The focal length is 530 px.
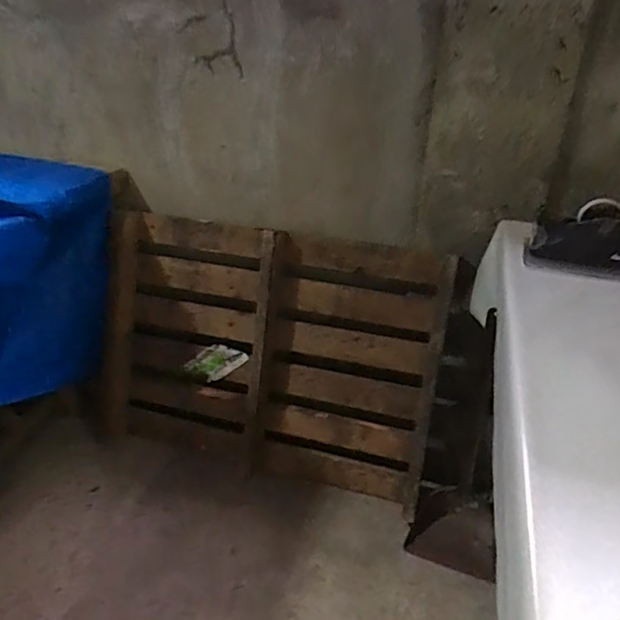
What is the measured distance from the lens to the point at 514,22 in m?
1.107

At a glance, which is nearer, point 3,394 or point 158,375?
point 3,394

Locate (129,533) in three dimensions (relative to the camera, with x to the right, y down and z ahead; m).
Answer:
(-0.475, 0.588, 1.403)

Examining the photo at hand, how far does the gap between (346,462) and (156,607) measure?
0.597 m

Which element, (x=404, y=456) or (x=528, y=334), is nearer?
(x=528, y=334)

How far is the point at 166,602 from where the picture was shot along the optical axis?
4.112ft

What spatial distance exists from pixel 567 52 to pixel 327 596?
1.310 metres

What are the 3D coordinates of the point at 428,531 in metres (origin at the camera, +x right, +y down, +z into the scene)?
(0.310, 0.581, 1.397)

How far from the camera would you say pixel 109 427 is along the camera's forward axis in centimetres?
160.4

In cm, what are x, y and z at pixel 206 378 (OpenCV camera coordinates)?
(-30.9, 20.4, 159.6)

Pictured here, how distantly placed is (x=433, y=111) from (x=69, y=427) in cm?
131.7

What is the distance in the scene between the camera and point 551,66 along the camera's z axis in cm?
112.0

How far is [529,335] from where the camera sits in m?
0.776

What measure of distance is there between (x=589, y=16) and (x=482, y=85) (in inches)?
9.01

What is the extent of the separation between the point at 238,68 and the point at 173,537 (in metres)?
1.203

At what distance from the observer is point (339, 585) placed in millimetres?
1298

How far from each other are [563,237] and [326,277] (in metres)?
0.628

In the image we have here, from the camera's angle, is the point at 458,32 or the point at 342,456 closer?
the point at 458,32

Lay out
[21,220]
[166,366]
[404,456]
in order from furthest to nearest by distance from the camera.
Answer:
[166,366] > [404,456] > [21,220]

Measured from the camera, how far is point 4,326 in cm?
113.0

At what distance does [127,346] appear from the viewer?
5.313 ft

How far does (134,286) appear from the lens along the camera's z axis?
5.135 ft

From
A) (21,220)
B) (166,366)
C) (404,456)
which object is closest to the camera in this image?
(21,220)
